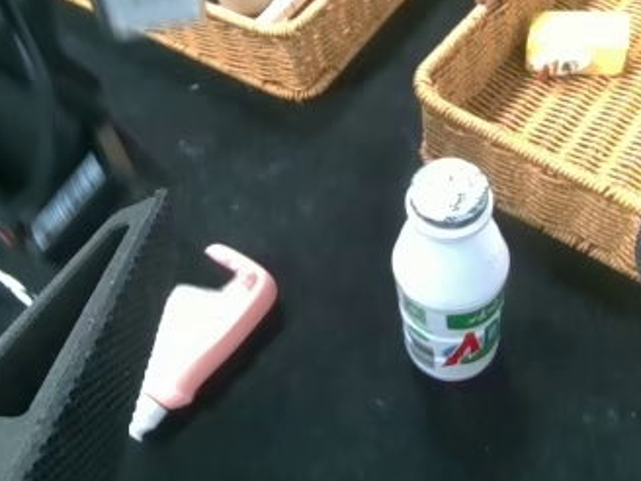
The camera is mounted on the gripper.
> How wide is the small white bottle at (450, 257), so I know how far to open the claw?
4.9 cm
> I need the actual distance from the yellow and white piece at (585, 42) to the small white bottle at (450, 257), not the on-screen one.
24.5 cm
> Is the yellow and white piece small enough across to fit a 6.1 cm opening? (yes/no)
Yes
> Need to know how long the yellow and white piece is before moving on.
6.5 cm
